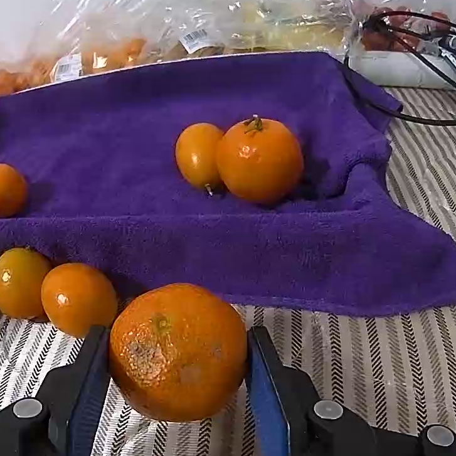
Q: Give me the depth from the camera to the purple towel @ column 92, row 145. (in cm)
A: 29.5
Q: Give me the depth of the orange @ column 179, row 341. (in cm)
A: 10.0
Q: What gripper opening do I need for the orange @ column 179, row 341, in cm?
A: 3.9
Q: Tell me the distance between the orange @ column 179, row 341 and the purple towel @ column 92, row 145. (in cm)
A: 22.9
